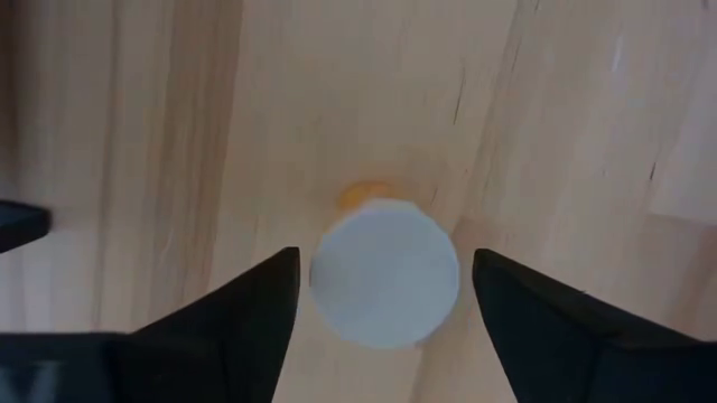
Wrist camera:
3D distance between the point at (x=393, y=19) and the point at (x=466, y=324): 0.15 metres.
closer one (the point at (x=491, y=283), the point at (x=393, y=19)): The point at (x=491, y=283).
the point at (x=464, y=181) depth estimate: 0.17 metres.
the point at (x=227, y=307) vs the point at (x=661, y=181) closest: The point at (x=227, y=307).
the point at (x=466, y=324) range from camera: 0.18 metres.
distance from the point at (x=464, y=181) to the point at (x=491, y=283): 0.08 metres.
